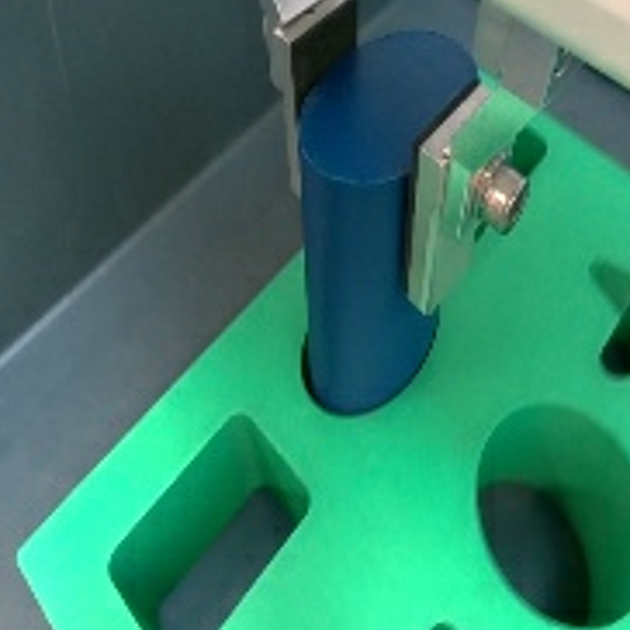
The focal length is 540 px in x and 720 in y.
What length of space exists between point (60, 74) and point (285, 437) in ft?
0.493

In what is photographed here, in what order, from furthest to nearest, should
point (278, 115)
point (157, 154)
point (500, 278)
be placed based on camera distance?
point (278, 115), point (157, 154), point (500, 278)

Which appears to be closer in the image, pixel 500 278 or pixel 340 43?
pixel 340 43

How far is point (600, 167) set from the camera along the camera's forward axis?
21.5 cm

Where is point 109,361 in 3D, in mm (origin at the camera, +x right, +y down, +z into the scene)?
(-90, 16, 242)

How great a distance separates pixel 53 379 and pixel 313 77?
16.8cm

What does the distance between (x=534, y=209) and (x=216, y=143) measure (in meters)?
0.165

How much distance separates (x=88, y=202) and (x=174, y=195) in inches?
1.75

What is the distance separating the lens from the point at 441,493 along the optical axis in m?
0.159

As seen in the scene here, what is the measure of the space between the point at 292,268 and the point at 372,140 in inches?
3.23

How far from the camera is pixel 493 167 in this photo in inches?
4.25

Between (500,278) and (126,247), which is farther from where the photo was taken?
(126,247)

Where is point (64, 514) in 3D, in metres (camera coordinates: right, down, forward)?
(-0.074, 0.044, 0.161)

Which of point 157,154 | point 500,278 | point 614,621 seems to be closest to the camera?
point 614,621

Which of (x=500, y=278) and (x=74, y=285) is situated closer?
(x=500, y=278)

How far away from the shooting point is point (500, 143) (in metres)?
0.109

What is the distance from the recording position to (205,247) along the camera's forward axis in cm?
26.8

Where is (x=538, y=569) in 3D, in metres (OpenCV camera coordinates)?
(0.083, 0.071, 0.193)

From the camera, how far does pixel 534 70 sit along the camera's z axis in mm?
96

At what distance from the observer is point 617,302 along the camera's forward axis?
0.199m

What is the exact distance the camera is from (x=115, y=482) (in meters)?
0.165

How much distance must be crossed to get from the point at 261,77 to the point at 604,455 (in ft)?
0.717

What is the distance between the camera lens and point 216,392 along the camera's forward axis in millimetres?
177
